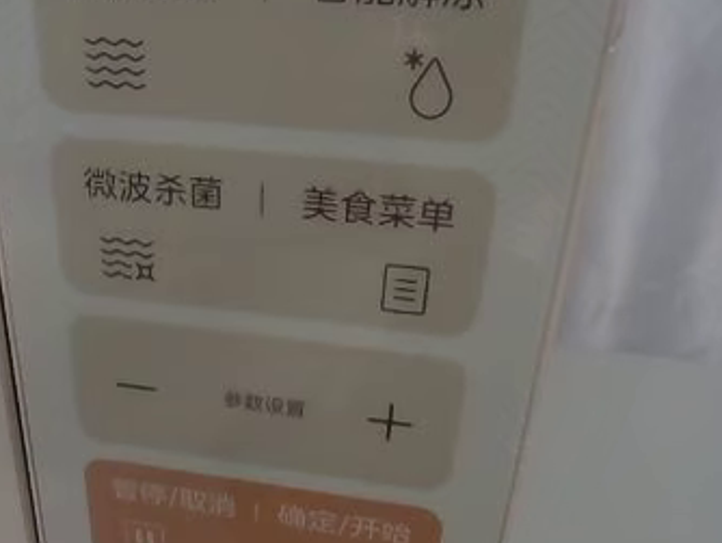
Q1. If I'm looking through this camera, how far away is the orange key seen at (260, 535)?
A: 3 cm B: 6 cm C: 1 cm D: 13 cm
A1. D

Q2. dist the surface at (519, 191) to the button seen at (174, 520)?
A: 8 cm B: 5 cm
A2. A

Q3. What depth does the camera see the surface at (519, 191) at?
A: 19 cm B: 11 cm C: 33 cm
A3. B

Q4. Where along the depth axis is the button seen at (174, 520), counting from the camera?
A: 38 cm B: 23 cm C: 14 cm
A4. C

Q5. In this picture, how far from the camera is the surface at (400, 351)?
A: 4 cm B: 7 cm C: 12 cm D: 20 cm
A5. C

